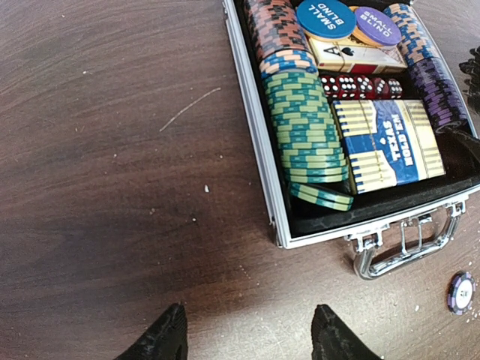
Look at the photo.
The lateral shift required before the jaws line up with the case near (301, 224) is 28mm right.
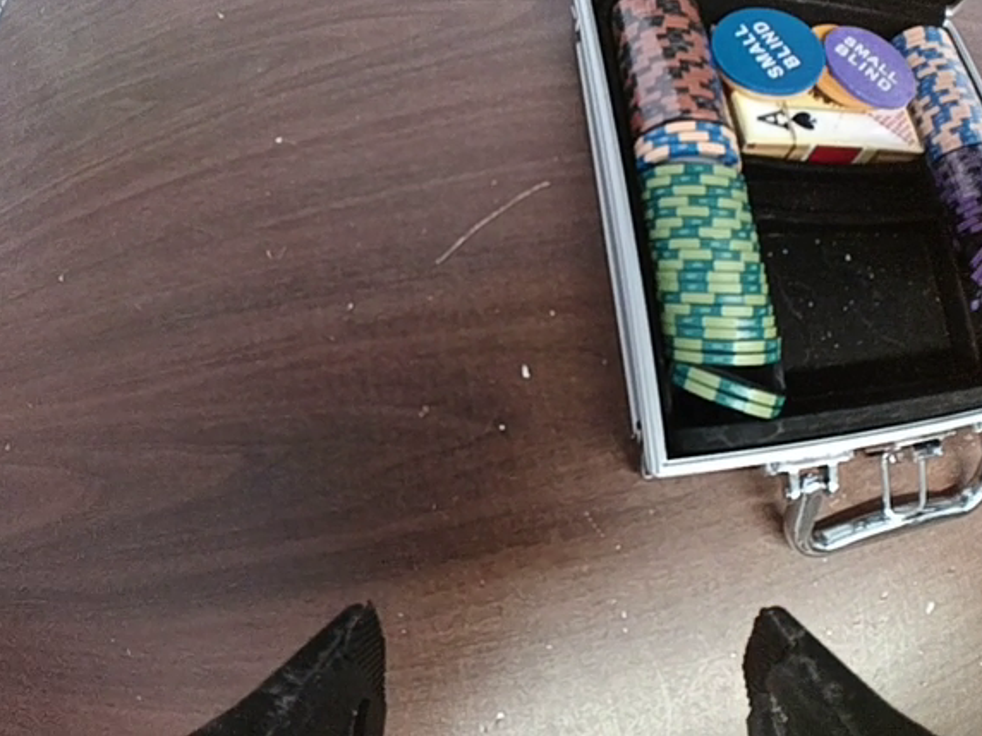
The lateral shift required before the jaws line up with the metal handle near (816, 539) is 92mm right.
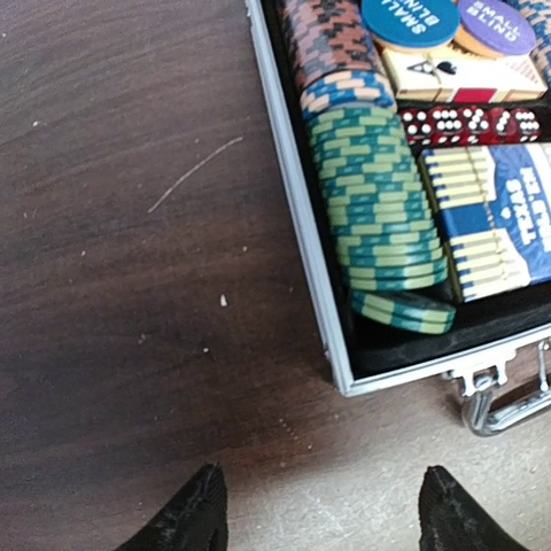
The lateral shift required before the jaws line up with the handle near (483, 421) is 68mm right.
